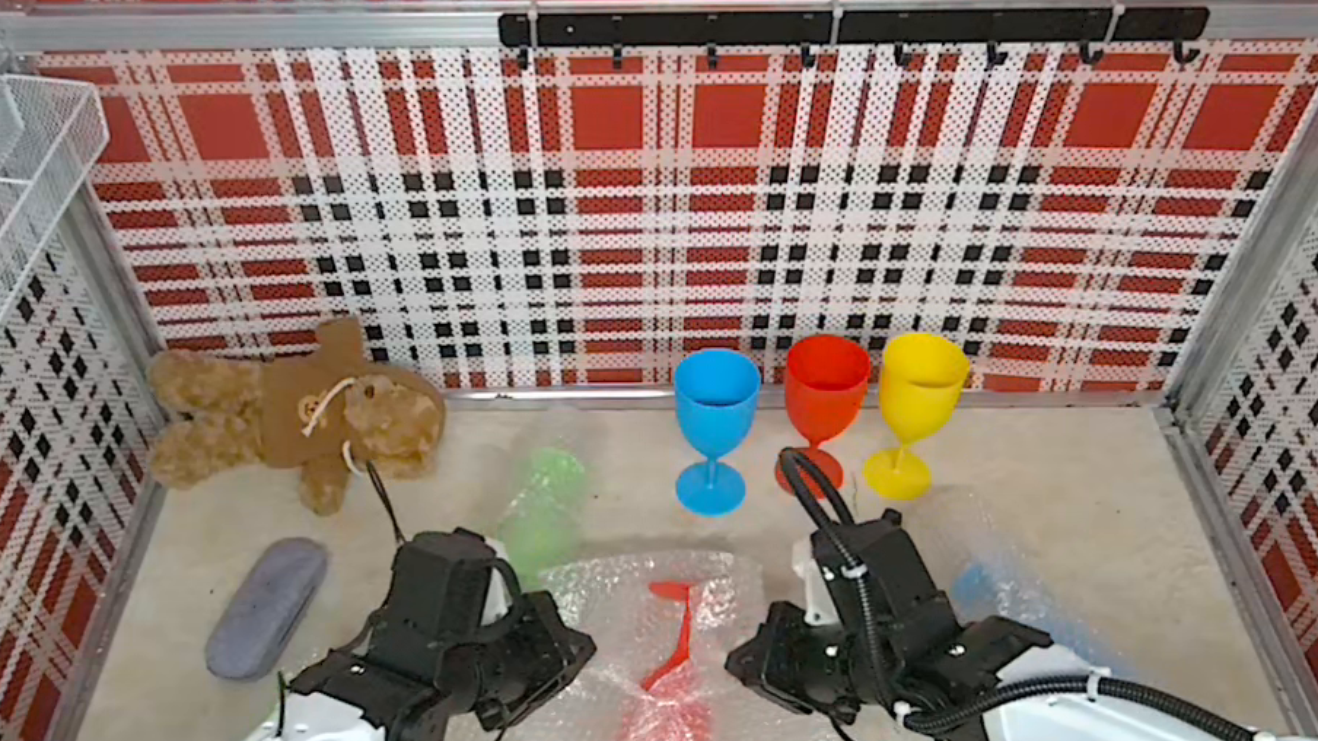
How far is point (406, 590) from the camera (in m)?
0.675
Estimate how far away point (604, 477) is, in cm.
116.2
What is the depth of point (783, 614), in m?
0.786
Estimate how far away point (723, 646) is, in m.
0.874
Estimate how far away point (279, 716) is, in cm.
57.8
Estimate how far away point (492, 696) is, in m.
0.745
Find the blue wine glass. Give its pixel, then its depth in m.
(710, 487), 1.146 m
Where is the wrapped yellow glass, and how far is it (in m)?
(916, 406), 1.053 m
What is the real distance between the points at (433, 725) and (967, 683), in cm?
32.3
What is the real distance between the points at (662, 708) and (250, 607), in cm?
43.2
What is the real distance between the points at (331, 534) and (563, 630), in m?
0.397
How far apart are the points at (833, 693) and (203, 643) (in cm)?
60.3
